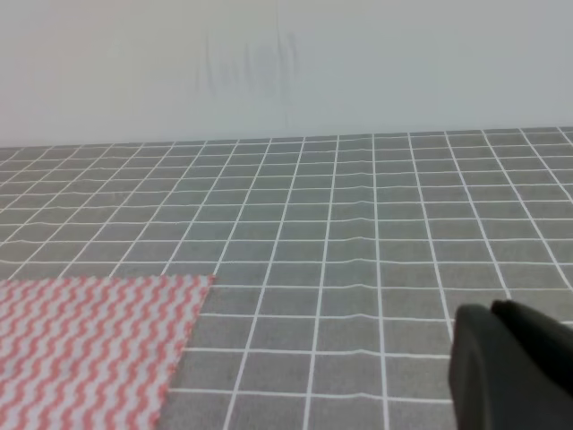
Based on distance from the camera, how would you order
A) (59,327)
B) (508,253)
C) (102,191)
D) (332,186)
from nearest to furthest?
(59,327) < (508,253) < (332,186) < (102,191)

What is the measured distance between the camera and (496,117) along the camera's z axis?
0.73 meters

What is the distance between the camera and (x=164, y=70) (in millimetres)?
750

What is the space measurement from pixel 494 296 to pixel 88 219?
16.50 inches

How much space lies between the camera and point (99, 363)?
38.4cm

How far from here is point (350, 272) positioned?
458 millimetres

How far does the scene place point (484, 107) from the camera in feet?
2.38

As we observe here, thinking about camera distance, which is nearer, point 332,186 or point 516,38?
point 332,186

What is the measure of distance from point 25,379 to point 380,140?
0.53 metres

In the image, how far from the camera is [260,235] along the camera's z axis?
1.744 ft

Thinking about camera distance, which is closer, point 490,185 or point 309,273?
point 309,273

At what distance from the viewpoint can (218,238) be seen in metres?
0.53

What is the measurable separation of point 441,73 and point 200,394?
0.54 m

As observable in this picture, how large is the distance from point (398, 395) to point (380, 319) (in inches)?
2.97

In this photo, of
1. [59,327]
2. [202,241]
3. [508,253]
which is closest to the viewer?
[59,327]

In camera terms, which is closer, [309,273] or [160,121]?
[309,273]

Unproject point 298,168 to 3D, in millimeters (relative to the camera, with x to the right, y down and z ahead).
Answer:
(27, -76, 674)

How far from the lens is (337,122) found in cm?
75.9

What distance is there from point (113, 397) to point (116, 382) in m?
0.01

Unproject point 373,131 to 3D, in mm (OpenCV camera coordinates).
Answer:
(135, -138, 759)

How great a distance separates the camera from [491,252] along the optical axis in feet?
1.54

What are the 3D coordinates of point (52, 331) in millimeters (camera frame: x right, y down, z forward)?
(-173, 77, 423)

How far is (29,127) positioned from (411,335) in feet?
2.21
